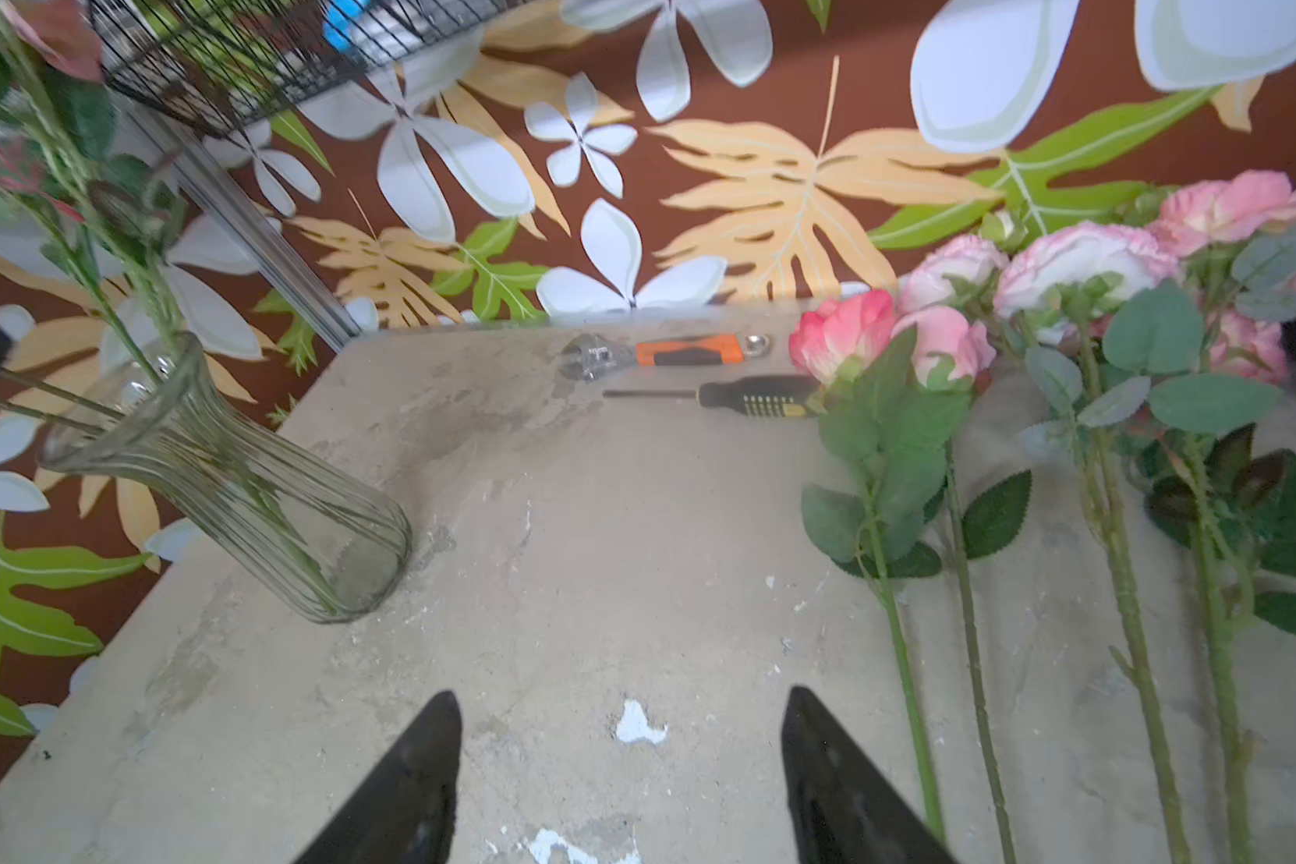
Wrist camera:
If you pan a magnifier downward starting at the photo's top edge, which of the screwdriver at [768, 394] or the vase at [316, 531] does it pass over first?
Answer:
the screwdriver
To drop the stem at [955, 505] out of the shot soonest, which way should the camera pan, left or right?
Answer:
left
Turning the picture 90 degrees anticlockwise into portrait, which half would hold the stem at [955, 505], the top or bottom?
Answer:
top
Would lifting the pink flower at [846, 330] straight up in the picture leave it on the left side of the image?
Answer:
no
Which of the pink flower at [846, 330] or the vase at [316, 531] would a right-to-left scan of the image pass over second?
Answer:
the vase
From the camera's spot, on which side of the screwdriver at [768, 394] should I tell someone to look for the vase at [316, 531], right or left?
Answer:
left
